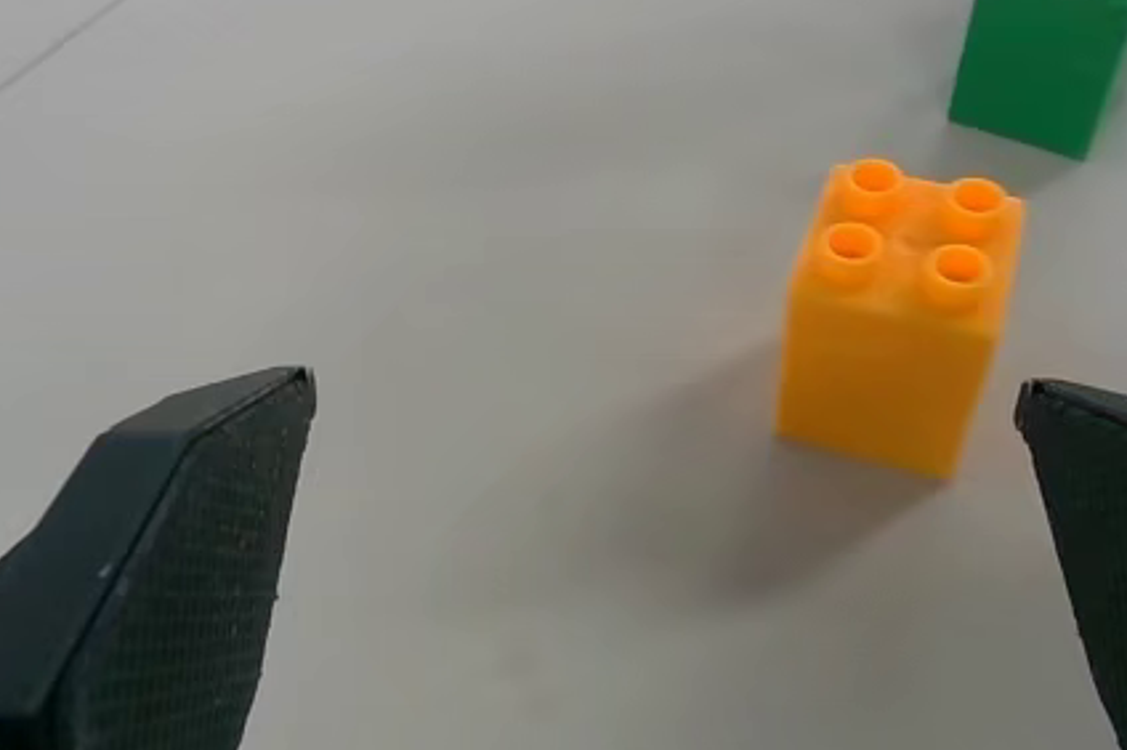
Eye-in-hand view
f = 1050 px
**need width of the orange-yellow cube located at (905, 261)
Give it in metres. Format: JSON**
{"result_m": 0.030}

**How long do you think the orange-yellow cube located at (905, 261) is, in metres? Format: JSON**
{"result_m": 0.045}

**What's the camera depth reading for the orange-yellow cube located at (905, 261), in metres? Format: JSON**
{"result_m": 0.156}

